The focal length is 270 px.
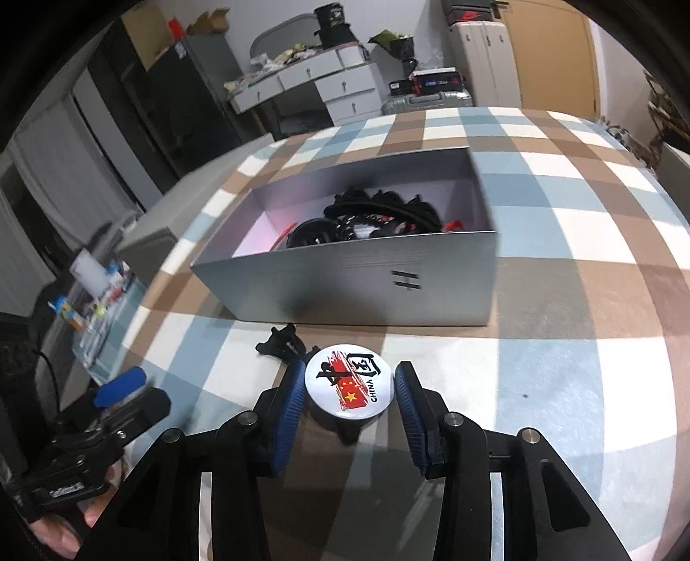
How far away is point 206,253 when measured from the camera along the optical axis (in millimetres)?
170

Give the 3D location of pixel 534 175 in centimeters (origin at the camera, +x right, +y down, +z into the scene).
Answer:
(18.8, -12.7, 20.4)

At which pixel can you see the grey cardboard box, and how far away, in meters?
(367,276), 0.125 meters

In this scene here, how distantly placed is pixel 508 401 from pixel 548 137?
379 mm

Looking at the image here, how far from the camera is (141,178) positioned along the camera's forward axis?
6.394 feet

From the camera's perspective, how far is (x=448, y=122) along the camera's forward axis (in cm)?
35.8

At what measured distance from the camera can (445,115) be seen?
389 mm

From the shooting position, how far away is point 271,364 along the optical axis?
167mm

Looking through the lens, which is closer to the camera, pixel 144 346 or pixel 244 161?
pixel 144 346

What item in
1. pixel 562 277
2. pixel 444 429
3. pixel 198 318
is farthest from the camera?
pixel 198 318

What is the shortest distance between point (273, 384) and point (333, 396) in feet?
0.21

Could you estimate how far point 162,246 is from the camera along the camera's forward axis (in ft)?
1.31

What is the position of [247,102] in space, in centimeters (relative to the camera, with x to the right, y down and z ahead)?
(-71.1, -133.4, 134.1)

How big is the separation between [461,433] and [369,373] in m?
0.06

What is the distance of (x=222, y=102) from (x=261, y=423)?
2.11 meters

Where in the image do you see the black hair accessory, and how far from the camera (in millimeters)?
(283,342), 164 millimeters

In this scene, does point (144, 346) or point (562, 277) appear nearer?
point (562, 277)

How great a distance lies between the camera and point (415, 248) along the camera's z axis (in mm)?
104

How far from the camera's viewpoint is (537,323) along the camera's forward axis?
123mm
